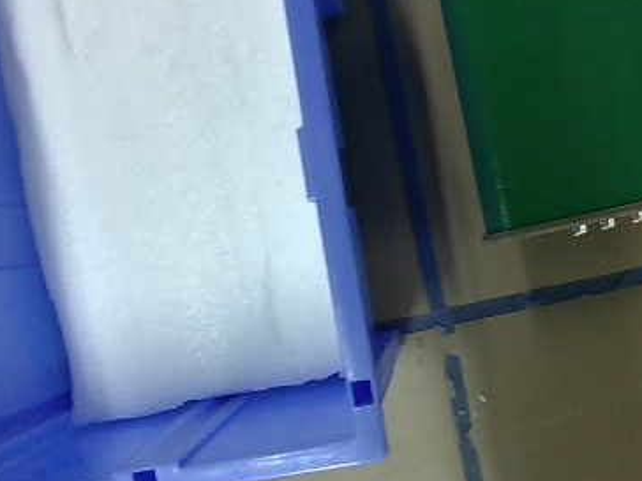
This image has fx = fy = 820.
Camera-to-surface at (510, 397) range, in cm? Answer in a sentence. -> I'd say 45.7 cm.
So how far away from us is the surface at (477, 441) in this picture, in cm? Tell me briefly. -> Estimated at 46.0 cm.
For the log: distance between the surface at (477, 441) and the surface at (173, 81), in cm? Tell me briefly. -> Around 26.0 cm, point to point.
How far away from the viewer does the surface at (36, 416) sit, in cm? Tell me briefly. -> 43.8 cm, roughly.
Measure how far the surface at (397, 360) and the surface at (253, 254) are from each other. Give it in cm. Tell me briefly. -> Approximately 10.3 cm.
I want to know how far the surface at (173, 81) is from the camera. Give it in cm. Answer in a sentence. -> Its depth is about 44.9 cm.
